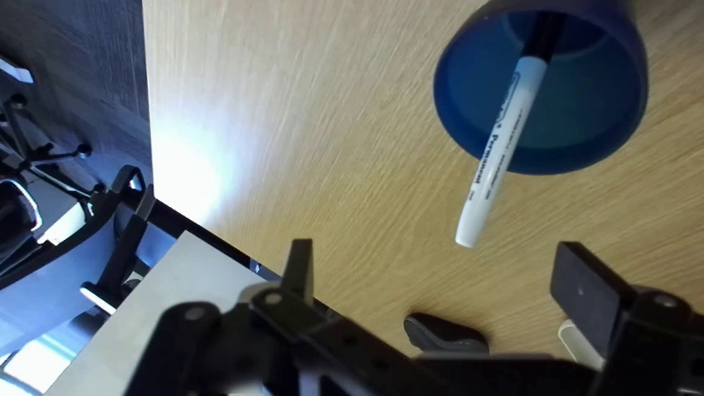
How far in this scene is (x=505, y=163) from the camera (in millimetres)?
183

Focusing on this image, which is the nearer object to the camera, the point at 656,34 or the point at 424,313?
the point at 656,34

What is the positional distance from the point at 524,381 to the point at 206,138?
393mm

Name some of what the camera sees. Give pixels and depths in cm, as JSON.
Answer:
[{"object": "cup", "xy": [577, 146], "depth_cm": 19.1}, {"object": "marker", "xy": [500, 152], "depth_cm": 18.2}]

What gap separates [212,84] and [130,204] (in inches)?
46.52

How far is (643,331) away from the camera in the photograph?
0.095 meters

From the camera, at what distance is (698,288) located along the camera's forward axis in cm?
29.9

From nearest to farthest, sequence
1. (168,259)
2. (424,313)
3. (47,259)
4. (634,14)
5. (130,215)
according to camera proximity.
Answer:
(634,14)
(424,313)
(168,259)
(47,259)
(130,215)

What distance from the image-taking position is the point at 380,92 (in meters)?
0.295

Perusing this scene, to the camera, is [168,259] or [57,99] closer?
[168,259]

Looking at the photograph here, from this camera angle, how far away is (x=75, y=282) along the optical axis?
4.445ft

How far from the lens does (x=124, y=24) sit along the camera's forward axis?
1.534 m

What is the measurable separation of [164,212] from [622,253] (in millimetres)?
1267

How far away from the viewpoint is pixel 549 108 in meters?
0.203

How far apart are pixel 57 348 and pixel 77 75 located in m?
1.813

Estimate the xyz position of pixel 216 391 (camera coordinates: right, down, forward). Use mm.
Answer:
(-33, 47, 108)

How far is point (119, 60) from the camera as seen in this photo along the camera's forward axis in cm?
171.5

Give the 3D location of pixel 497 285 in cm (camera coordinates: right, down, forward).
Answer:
(13.1, 7.9, 39.8)
